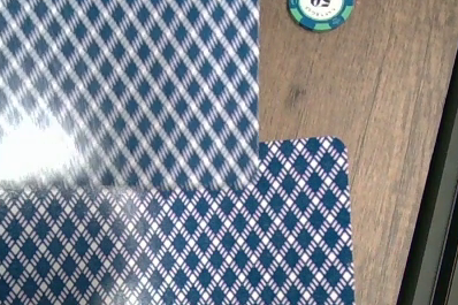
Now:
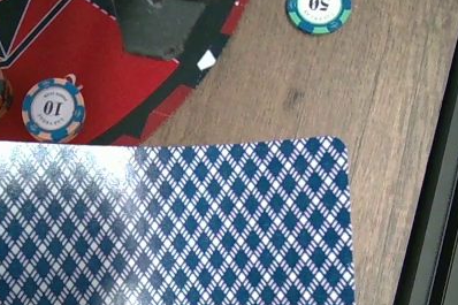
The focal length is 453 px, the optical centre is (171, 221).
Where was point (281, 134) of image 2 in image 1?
[282, 132]
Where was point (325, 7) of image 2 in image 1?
[326, 3]
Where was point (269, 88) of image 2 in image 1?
[271, 85]
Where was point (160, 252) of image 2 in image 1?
moved
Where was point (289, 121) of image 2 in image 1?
[290, 119]
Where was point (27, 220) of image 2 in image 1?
moved
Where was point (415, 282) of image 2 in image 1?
[419, 282]
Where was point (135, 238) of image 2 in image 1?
moved
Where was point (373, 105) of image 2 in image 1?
[376, 102]
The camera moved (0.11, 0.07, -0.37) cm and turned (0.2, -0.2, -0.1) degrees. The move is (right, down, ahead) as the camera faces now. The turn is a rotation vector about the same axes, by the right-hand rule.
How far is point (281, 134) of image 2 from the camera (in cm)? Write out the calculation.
Same point in image 1: (282, 132)
Lens distortion: small
Corrected for the turn = (282, 132) rotated by (-0.2, 0.2, 0.1) degrees = (284, 134)
Shift in x = 284 - 281 = 3 px, too small to triangulate
Estimated depth ≈ 28.2 cm
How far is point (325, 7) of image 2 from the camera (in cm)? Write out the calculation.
Same point in image 1: (326, 3)
Lens distortion: small
Corrected for the turn = (326, 3) rotated by (-0.2, 0.2, 0.1) degrees = (328, 5)
Shift in x = 328 - 325 = 3 px, too small to triangulate
Estimated depth ≈ 28.5 cm
